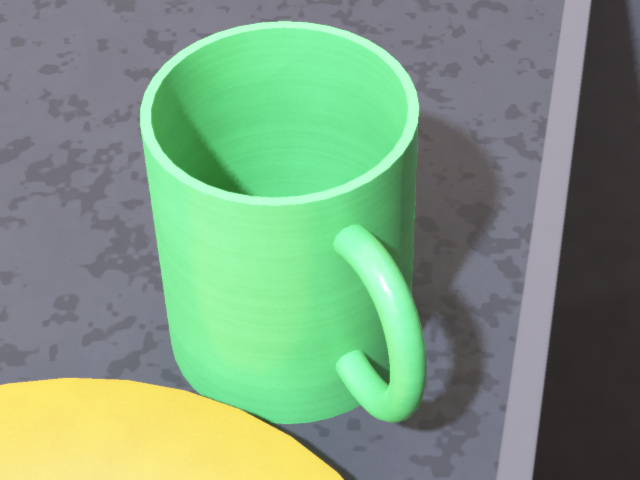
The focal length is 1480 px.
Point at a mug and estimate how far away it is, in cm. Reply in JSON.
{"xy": [295, 258], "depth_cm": 40.4}
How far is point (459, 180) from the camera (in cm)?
53.0
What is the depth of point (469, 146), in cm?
54.3
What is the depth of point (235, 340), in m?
0.43
